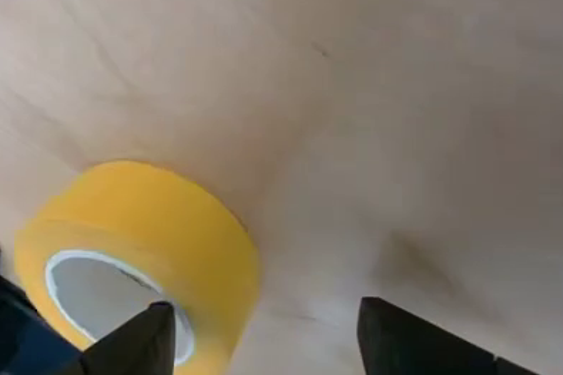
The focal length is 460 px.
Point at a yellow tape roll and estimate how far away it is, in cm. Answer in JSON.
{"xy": [131, 241], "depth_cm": 10.2}
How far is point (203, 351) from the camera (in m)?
0.12
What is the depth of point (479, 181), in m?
0.09
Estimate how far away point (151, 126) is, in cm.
10.9
